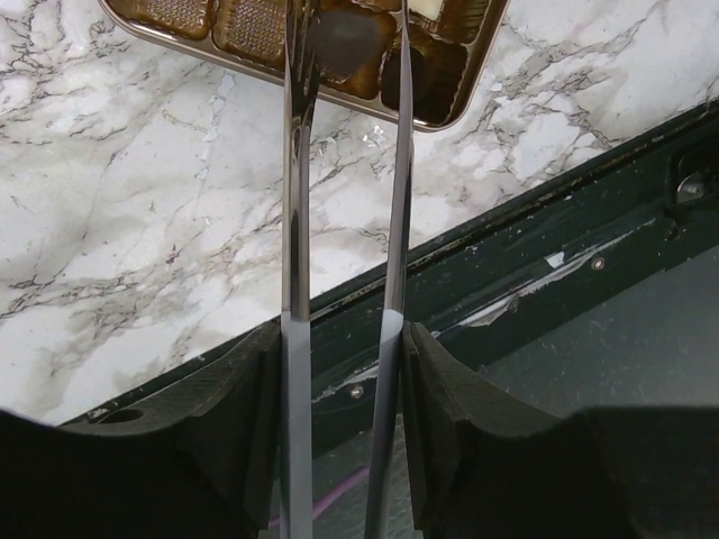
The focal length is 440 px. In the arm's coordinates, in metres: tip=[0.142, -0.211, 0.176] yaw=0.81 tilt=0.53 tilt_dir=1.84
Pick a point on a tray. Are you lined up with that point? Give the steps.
Tray: pixel (473, 27)
Where the gripper would land: (280, 205)
Error right in the image ≈ 0.103 m
Error up in the image ≈ 0.104 m
Image right, in the arm's axes = (cos(yaw), sin(yaw)) = (cos(0.81), sin(0.81)) = (0.689, 0.724)
Image up, in the arm's axes = (-sin(yaw), cos(yaw)) = (-0.724, 0.689)
Move = error right · image right + error up · image up = 0.103 · (0.689, 0.724) + 0.104 · (-0.724, 0.689) = (-0.004, 0.146) m
Target = tip + move = (0.142, -0.211) + (-0.004, 0.146) = (0.138, -0.065) m
Distance to move = √((-0.004)² + 0.146²) = 0.146 m
Lined up (within 0.02 m)? 0.146 ≥ 0.02, so no
